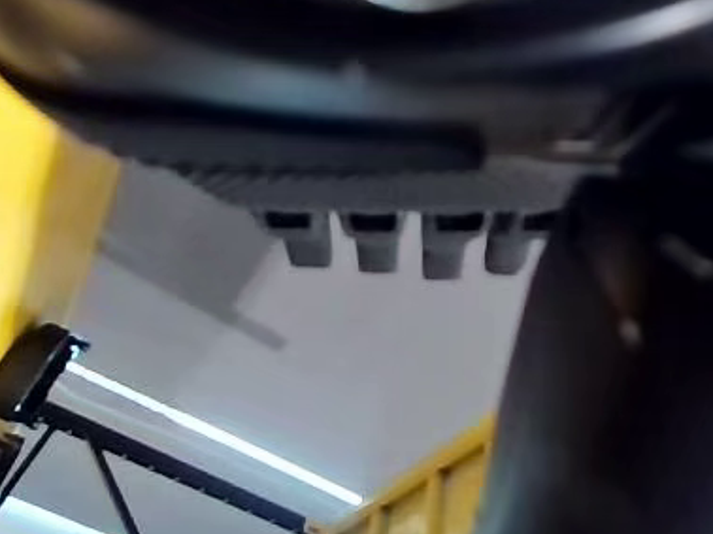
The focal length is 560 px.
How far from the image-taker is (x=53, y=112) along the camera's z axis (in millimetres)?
56

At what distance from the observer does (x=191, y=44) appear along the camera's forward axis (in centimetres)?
5.0

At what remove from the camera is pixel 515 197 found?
0.229 ft

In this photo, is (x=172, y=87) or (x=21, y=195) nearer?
(x=172, y=87)

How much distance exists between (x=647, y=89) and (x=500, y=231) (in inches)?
2.10

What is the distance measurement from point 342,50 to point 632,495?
4.6 cm

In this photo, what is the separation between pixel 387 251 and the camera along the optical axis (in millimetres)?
115

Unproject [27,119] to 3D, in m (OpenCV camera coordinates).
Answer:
(-0.212, -0.092, 0.400)

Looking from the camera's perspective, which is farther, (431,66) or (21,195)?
(21,195)

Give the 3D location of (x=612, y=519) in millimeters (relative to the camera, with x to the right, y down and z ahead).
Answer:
(24, 23, 49)

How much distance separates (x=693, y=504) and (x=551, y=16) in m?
0.042

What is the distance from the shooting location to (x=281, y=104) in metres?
0.053

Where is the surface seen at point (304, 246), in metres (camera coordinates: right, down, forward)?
(-0.010, -0.004, 0.114)

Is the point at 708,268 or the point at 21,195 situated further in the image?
the point at 21,195

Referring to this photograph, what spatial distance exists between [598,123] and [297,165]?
0.029 m

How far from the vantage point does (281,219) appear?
0.342ft

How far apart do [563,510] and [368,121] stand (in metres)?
0.041

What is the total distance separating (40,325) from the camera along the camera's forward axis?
0.724 metres

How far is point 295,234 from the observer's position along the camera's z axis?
4.32 inches

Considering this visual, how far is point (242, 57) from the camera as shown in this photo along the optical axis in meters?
0.050
